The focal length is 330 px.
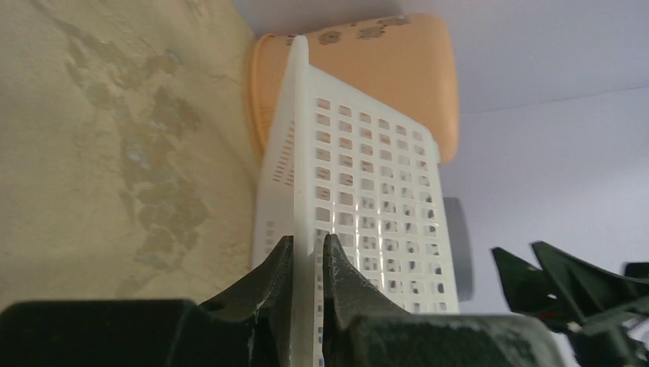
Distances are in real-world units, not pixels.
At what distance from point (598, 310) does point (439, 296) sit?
0.233 metres

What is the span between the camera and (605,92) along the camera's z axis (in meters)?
0.745

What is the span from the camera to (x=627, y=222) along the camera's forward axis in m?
0.679

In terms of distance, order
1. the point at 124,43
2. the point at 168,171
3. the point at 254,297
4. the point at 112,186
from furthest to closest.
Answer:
1. the point at 168,171
2. the point at 124,43
3. the point at 112,186
4. the point at 254,297

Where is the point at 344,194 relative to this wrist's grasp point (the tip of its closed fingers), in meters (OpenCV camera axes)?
(0.015, -0.020, 0.023)

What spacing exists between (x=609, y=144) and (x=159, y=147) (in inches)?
34.95

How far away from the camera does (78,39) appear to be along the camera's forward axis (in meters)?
0.197

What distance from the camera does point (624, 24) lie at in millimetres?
536

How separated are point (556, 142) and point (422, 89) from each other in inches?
22.27

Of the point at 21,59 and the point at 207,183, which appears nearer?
the point at 21,59

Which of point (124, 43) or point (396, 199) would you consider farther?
point (124, 43)

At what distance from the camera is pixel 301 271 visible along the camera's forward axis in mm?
128

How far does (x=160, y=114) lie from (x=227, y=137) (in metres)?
0.101

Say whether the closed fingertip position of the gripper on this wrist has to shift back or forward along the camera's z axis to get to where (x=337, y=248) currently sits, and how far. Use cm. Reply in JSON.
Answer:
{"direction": "back", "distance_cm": 2.1}

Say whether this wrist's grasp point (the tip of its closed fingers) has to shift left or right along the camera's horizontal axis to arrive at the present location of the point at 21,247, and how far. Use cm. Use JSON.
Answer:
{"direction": "left", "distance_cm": 14.0}

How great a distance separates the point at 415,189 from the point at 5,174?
8.37 inches

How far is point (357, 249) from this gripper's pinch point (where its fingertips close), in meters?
0.028

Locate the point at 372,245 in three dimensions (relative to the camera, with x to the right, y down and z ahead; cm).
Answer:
(2.3, 3.1, 17.4)

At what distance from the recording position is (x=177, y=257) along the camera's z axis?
260 mm

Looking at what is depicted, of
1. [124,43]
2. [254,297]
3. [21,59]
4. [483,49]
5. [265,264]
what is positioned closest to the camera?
[254,297]

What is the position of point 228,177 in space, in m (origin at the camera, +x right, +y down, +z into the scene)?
(-0.106, -0.011, 0.349)

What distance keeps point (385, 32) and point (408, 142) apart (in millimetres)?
233

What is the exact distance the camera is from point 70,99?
18.8cm

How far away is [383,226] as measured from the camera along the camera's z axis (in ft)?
0.599

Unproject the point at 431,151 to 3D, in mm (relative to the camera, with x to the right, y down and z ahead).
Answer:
(70, -24, 224)

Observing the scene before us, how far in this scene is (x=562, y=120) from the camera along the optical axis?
2.475ft

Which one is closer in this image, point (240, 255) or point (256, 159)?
point (240, 255)
